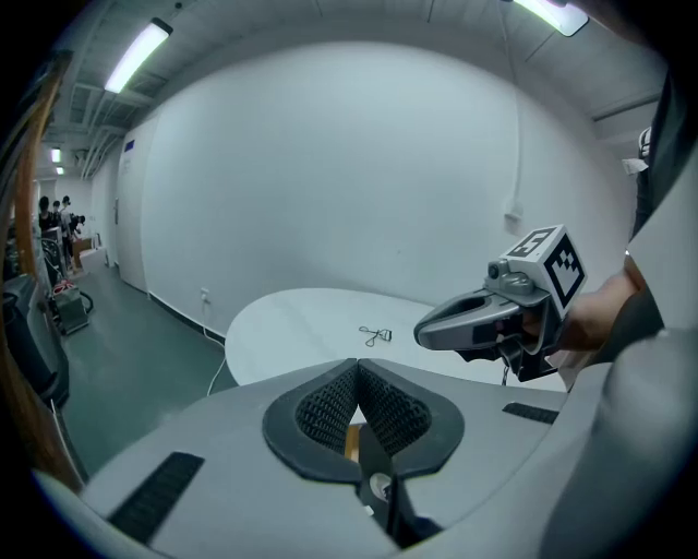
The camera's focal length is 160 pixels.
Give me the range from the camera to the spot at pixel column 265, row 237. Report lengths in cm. roughly 80.0 cm
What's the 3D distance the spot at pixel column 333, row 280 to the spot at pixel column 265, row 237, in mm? roughly 428 mm
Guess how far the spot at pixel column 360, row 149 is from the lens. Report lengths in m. roughly 0.631 m
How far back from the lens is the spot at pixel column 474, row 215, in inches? roughly 25.5 in
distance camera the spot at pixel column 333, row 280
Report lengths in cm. roughly 81.9 cm
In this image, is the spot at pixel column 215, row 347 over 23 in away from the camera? yes
